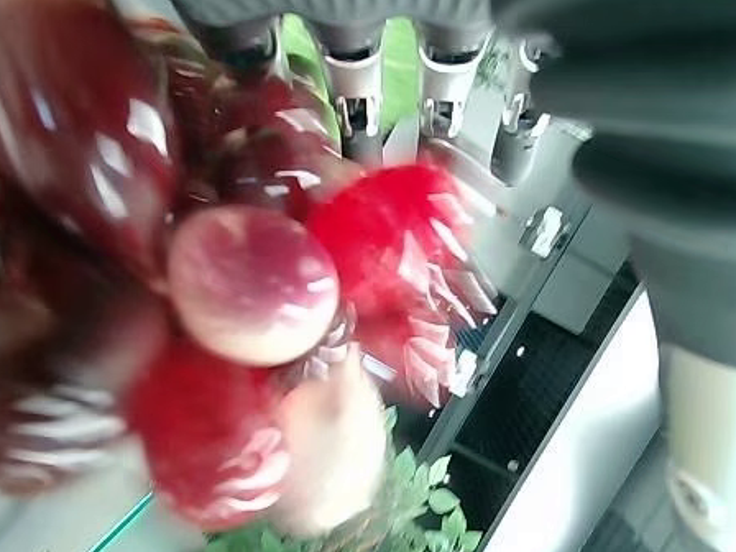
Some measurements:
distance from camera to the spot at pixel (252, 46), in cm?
That's 12cm.
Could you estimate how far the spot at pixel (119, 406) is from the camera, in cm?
About 11cm.
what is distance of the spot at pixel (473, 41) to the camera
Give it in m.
The depth is 0.11m.
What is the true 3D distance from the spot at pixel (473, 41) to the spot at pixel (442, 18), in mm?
Somewhere around 27mm.
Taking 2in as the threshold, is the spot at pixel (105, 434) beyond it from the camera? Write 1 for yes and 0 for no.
1
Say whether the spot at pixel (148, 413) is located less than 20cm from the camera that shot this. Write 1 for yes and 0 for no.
1
